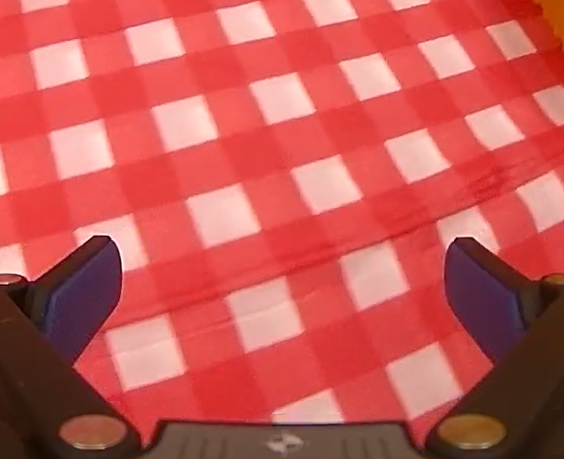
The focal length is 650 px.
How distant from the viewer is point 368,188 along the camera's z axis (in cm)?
32.8

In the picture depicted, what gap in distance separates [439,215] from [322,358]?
0.097m

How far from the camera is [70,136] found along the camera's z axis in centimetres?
31.5

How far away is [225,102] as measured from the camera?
1.107 ft

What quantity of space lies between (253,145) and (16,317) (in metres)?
0.247

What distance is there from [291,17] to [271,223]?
0.137 meters

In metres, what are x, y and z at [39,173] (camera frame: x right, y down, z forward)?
(-0.120, -0.024, 0.303)

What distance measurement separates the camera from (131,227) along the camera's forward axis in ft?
0.982

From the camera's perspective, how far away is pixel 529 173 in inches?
13.48

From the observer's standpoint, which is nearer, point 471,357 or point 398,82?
point 471,357

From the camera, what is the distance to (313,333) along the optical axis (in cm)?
29.1

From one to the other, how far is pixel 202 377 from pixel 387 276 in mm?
99

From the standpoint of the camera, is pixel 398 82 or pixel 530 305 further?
pixel 398 82

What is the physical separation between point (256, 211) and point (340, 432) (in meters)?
0.249

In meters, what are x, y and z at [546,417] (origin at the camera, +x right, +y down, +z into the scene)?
(0.030, 0.023, 0.069)

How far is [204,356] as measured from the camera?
0.917 feet

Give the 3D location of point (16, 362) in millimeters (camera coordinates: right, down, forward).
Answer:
(-33, 18, 77)

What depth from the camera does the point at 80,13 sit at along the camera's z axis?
0.347 metres

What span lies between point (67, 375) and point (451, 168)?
29.3 cm

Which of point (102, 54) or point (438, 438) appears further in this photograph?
point (102, 54)

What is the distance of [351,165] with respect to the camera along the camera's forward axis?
33.3 centimetres

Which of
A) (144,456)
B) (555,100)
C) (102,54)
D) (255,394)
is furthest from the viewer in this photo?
(555,100)

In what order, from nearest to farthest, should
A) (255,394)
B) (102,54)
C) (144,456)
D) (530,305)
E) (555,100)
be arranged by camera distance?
(144,456) → (530,305) → (255,394) → (102,54) → (555,100)
